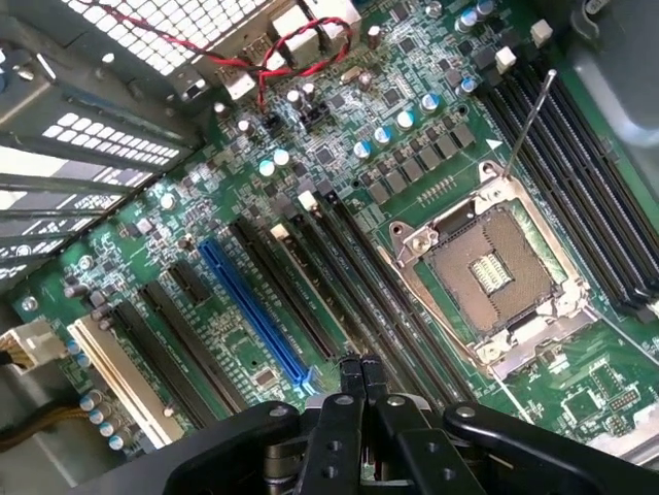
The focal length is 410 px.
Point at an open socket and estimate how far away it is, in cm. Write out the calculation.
Position in the image: (494, 268)
Edge pixels: (430, 313), (553, 232)
Apparent span = sqrt((553 - 430)^2 + (313 - 232)^2) = 147 px
Real span ≈ 7.7 cm
Distance from the camera = focal length * real span / apparent span = 410 * 7.7 / 147 = 21.5 cm
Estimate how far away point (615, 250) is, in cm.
20.8
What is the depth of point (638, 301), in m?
0.205
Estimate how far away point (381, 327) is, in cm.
22.0
